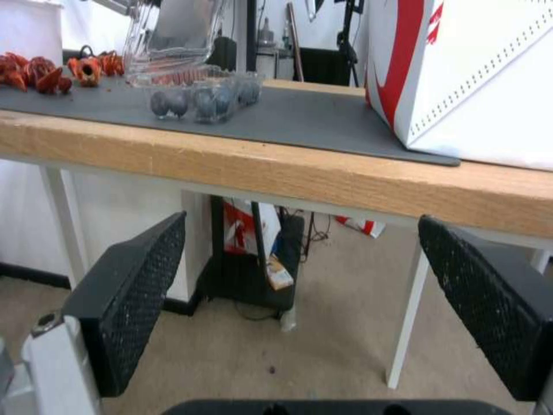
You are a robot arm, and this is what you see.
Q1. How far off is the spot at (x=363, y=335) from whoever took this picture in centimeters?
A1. 118.1 centimetres.

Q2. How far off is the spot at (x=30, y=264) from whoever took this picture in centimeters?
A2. 129.7 centimetres.

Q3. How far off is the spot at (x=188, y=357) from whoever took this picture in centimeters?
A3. 104.3 centimetres.

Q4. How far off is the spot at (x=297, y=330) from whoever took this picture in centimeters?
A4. 117.5 centimetres.

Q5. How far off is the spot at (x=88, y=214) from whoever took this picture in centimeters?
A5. 113.3 centimetres.

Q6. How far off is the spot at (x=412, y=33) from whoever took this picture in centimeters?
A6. 24.8 centimetres.

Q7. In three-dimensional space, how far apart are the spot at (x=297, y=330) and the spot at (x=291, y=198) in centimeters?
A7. 103.7 centimetres.

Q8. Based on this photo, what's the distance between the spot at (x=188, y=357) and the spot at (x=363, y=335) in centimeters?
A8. 70.8 centimetres.

